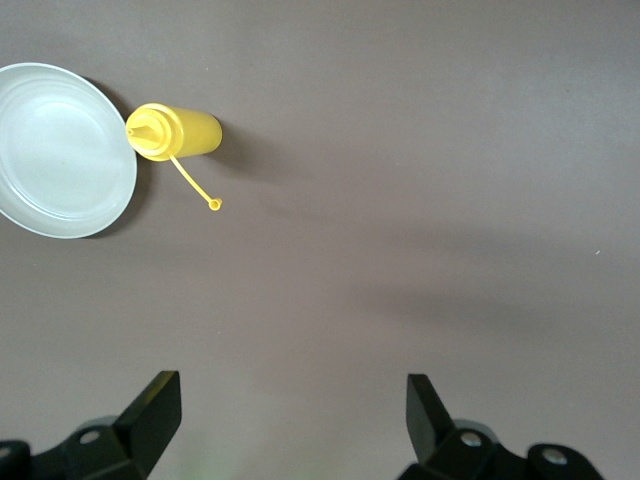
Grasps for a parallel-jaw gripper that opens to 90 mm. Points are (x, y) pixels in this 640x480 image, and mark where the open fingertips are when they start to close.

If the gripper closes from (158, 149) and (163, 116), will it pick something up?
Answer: No

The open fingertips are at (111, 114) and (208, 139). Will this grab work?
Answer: Yes

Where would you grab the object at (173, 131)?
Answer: [[156, 171], [165, 93]]

